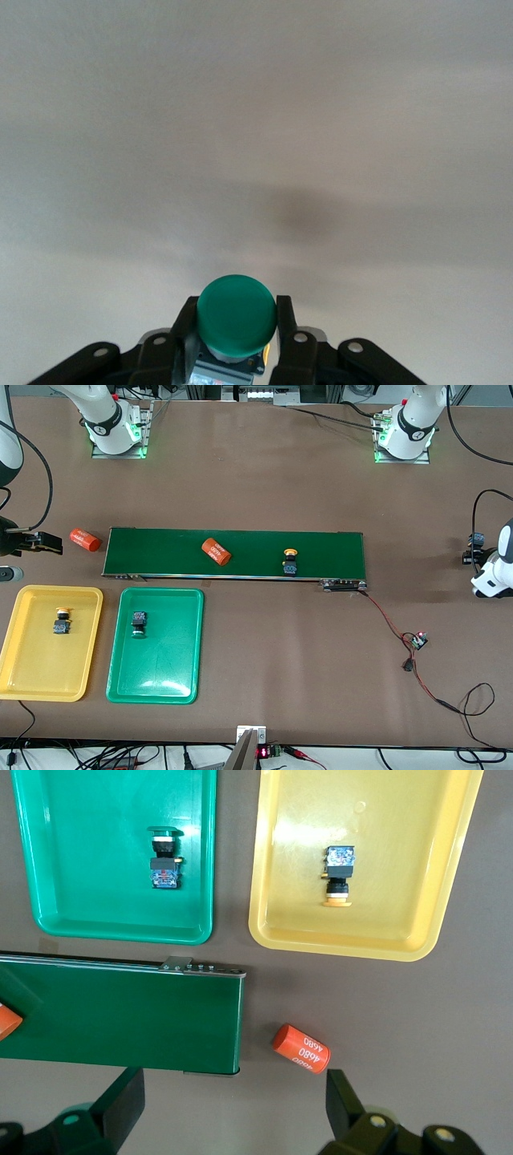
| point (410, 364) depth | 26 cm. |
| the green button at (237, 317) depth | 13 cm. |
| point (411, 253) depth | 18 cm. |
| point (19, 152) depth | 19 cm. |
